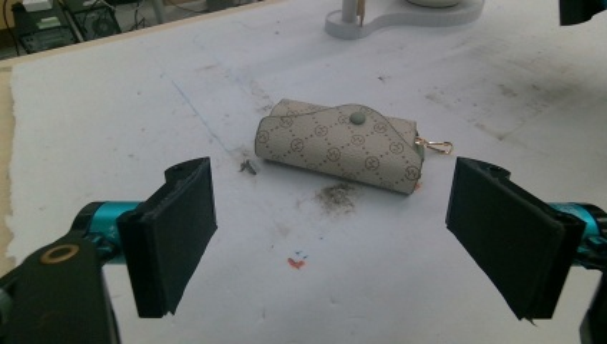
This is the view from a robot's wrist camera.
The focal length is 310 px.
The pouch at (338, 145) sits 19.7cm from the camera.
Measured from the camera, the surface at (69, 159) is 22.9cm away.
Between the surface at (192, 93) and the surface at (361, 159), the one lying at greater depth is the surface at (192, 93).
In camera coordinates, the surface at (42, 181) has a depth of 21.4cm.
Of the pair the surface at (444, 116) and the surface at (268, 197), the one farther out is the surface at (444, 116).
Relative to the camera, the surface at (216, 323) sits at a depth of 14.9cm.
